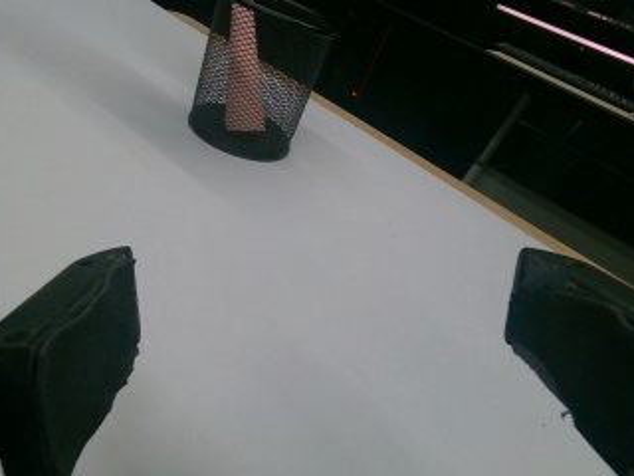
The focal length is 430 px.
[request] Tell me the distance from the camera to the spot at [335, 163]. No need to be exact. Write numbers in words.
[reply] Three hundred seventy-four millimetres.
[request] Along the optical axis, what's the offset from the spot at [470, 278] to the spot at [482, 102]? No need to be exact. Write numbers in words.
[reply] One thousand three hundred twenty-nine millimetres.
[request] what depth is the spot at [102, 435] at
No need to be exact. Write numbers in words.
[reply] One hundred twenty-eight millimetres.
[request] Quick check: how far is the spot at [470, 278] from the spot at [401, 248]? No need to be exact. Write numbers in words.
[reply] Fifty-two millimetres.
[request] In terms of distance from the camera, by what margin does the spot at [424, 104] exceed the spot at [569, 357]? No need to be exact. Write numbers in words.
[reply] One thousand six hundred seventy-four millimetres.
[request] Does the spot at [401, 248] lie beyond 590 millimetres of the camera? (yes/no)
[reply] No.
